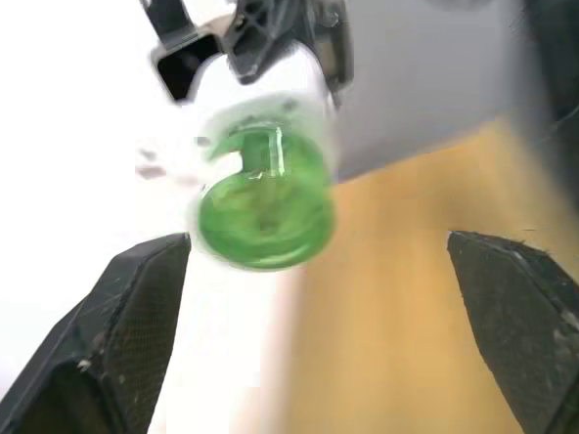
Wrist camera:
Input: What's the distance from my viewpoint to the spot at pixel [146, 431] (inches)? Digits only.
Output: 2.7
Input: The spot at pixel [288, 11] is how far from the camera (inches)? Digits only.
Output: 5.7
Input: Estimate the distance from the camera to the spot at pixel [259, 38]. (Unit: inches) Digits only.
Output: 5.3
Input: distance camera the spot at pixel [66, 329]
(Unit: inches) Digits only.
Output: 2.4
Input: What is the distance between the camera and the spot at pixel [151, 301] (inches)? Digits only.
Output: 2.9
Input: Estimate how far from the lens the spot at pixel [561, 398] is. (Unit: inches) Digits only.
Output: 2.5
